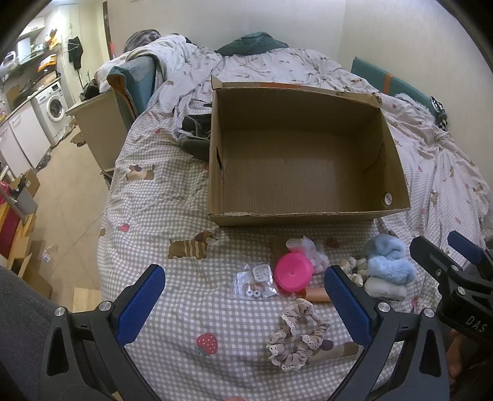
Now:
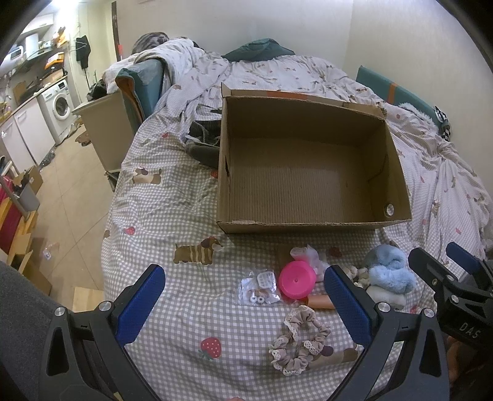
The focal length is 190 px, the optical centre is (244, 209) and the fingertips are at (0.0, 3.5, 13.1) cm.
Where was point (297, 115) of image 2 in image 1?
[289, 105]
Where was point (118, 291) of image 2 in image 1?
[114, 289]
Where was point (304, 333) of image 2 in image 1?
[302, 327]
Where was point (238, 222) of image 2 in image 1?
[231, 214]
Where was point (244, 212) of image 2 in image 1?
[238, 205]
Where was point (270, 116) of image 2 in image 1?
[262, 107]
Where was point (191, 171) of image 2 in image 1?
[184, 165]
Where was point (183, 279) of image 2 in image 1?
[178, 274]
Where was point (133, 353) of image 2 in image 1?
[130, 352]
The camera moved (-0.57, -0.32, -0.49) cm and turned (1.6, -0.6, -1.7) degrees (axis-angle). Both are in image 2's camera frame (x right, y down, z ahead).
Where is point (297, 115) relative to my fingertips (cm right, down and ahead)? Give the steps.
In image 1: (289, 105)
Lens distortion: too large to triangulate
Depth ≈ 26.8 cm
Right of the camera ≈ 8.4 cm
Down from the camera ≈ -15.0 cm
Offset = (right, down, depth) − fingertips = (8.4, -15.0, 26.8) − (0.0, 3.5, 13.1) = (8.4, -18.5, 13.7) cm
If I closed now, would that point be between the fingertips? no
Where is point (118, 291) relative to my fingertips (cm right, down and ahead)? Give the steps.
In image 1: (114, 289)
Lens distortion: too large to triangulate
Depth ≈ 19.9 cm
Right of the camera ≈ -17.0 cm
Down from the camera ≈ 11.1 cm
Offset = (right, down, depth) − fingertips = (-17.0, 11.1, 19.9) − (0.0, 3.5, 13.1) = (-17.0, 7.6, 6.8) cm
If I closed now, would that point be between the fingertips? no
